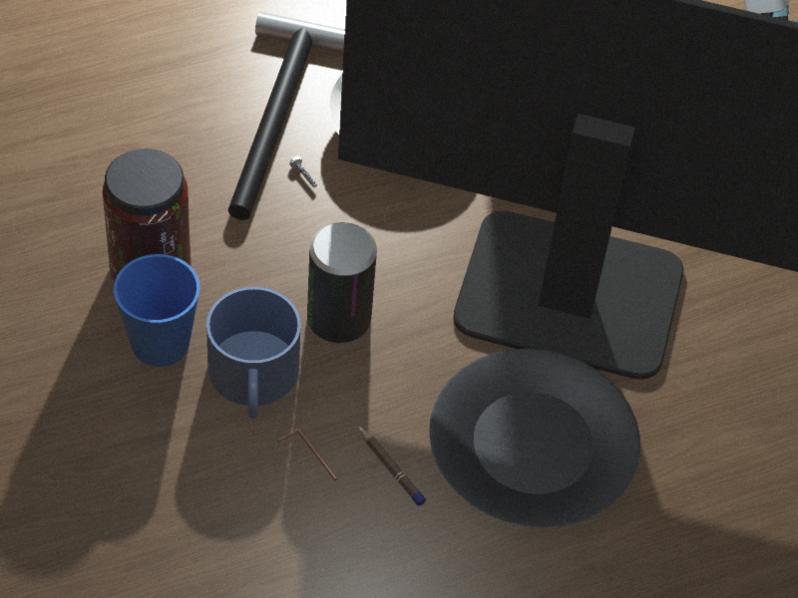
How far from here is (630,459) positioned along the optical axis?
1931mm

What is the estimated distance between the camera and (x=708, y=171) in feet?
6.100

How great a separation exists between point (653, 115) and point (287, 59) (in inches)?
21.29

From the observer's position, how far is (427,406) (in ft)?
6.474

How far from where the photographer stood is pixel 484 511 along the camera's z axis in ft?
6.184

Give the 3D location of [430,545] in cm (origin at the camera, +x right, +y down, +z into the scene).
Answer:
(3.0, 23.5, 187.8)

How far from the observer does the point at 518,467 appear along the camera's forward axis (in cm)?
193.1

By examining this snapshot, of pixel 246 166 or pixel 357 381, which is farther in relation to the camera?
pixel 246 166

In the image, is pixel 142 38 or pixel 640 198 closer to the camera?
pixel 640 198

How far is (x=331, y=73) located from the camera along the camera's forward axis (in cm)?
223.6

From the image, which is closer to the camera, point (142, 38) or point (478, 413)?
point (478, 413)

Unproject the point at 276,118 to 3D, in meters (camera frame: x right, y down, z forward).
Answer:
(-0.133, -0.198, 2.158)

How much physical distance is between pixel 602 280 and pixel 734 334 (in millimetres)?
147

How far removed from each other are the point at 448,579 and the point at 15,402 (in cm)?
46.3

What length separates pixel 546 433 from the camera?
1958 mm

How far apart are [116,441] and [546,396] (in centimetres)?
42.9

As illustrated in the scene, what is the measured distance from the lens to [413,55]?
1.843 meters
